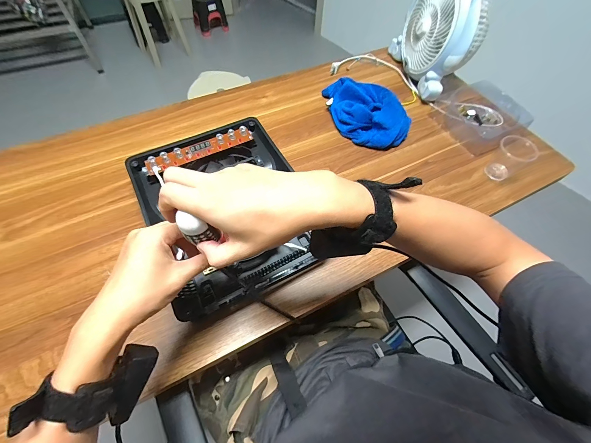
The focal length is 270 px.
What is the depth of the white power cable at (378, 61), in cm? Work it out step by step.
Endpoints: (330, 66), (419, 96)
Real size ≈ 27.1 cm
Apparent size = √((419 − 330)² + (96 − 66)²) = 94 px
Distance = focal length × real size / apparent size = 270 × 27.1 / 94 = 77.8 cm
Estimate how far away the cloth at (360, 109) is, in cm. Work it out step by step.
Endpoints: (330, 114), (407, 114)
Real size ≈ 18.7 cm
Apparent size = 407 − 330 = 77 px
Distance = focal length × real size / apparent size = 270 × 18.7 / 77 = 65.6 cm
